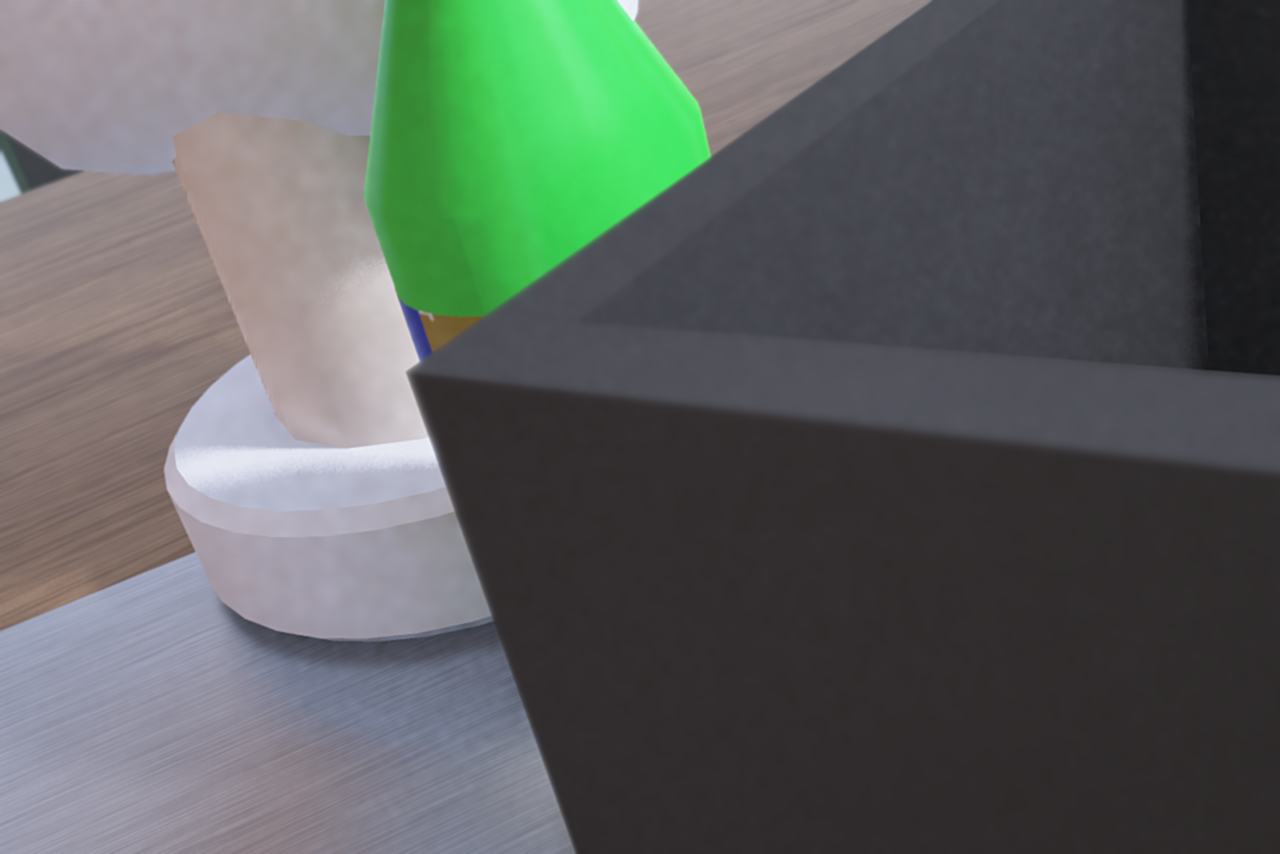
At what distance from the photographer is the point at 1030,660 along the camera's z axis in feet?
0.343

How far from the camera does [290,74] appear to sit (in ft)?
0.876

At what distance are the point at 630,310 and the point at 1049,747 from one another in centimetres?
5.7

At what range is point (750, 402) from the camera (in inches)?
4.31

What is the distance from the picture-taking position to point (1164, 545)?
93mm

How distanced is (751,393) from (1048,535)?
1.00 inches

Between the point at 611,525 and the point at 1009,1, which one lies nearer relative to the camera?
the point at 611,525

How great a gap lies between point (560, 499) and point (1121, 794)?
0.053m

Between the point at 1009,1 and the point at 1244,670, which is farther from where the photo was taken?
the point at 1009,1

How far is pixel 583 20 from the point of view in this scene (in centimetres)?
20.3

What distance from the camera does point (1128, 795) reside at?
0.347 feet

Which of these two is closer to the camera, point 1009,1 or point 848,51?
point 1009,1

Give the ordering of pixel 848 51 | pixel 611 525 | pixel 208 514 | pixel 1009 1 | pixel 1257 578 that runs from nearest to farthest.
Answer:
pixel 1257 578 < pixel 611 525 < pixel 1009 1 < pixel 208 514 < pixel 848 51

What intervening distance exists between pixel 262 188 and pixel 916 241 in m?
0.160

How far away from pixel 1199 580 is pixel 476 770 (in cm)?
19.6

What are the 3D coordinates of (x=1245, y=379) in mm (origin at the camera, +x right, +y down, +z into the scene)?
(41, -3, 95)

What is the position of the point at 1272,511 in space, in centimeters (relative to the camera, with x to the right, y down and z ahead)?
(3.9, 0.5, 8.7)

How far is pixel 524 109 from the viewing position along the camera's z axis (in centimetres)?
19.9

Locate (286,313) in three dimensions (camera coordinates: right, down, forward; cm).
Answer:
(-7.7, -2.5, 30.9)

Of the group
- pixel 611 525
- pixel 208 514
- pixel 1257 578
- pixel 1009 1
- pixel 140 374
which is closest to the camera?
pixel 1257 578

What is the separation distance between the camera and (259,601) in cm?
31.9

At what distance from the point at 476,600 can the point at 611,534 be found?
0.182 meters

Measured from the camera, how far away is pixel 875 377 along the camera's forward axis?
108 mm
